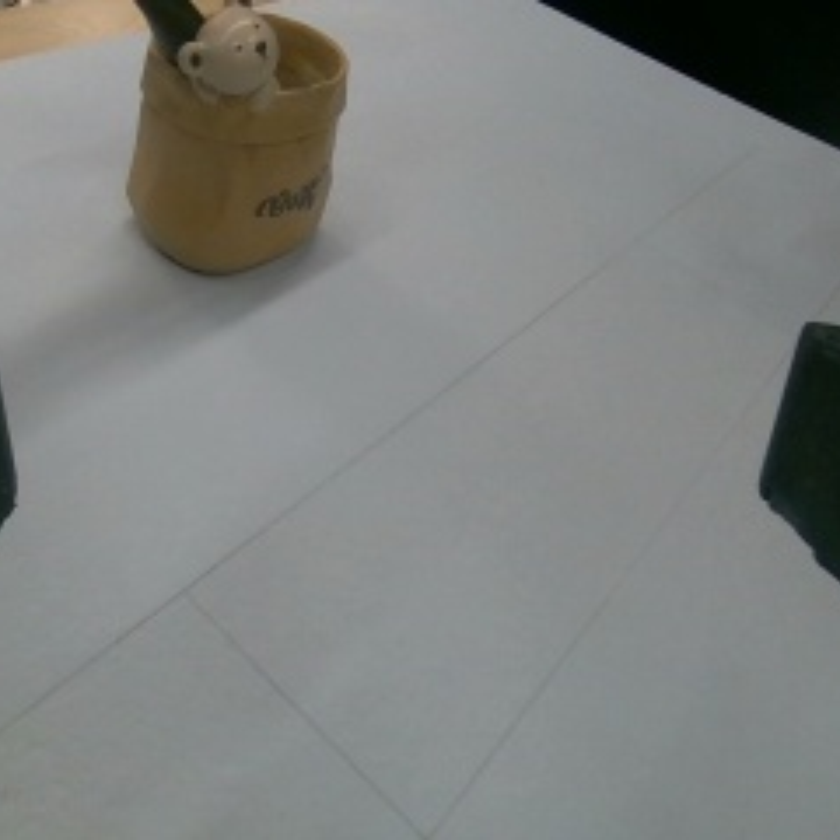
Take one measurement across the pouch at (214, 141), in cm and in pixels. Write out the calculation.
Real size ≈ 7.2 cm
Edge pixels: (141, 132), (329, 155)
Size in pixels = √((329 - 141)² + (155 - 132)²) = 189 px
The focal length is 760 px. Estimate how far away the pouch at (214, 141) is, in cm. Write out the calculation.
Distance = focal length · real size / size in pixels = 760 · 7.2 / 189 = 29.0 cm
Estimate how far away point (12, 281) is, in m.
0.29
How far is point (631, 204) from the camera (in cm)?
42.2
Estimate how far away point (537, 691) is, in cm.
22.1
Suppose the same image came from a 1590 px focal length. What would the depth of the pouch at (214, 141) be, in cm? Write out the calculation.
Distance = focal length · real size / size in pixels = 1590 · 7.2 / 189 = 60.6 cm
